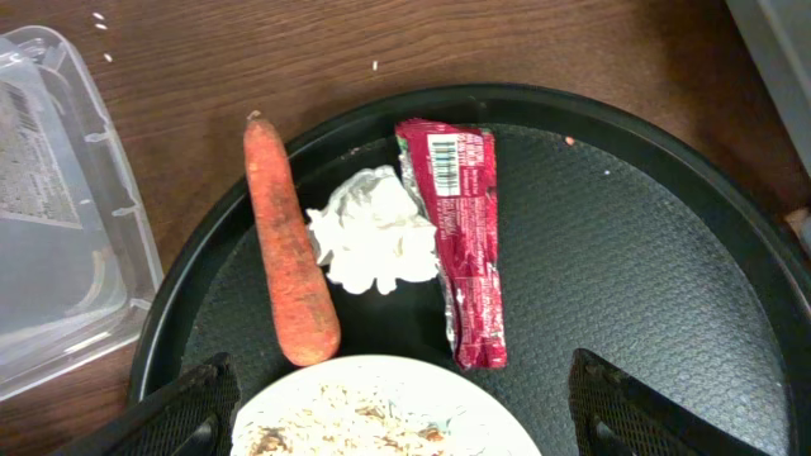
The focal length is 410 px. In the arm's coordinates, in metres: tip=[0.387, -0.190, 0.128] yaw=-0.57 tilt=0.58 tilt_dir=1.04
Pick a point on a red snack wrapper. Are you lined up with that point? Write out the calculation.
Red snack wrapper: pixel (449, 152)
Spot straight below the gripper: (410, 320)
Offset right in the picture ≈ 0.020 m
Offset up in the picture ≈ 0.089 m
Picture right, in the arm's axes = (cos(yaw), sin(yaw)) = (cos(-0.57), sin(-0.57)) = (0.842, -0.540)
Picture up, in the arm's axes = (-sin(yaw), cos(yaw)) = (0.540, 0.842)
Move = offset right · picture right + offset up · picture up = 0.020 · (0.842, -0.540) + 0.089 · (0.540, 0.842) = (0.065, 0.064) m
Goal = tip + move = (0.387, -0.190) + (0.065, 0.064) = (0.452, -0.126) m
Length of the move = √(0.065² + 0.064²) = 0.091 m
Lined up (within 0.02 m)? 0.091 ≥ 0.02, so no
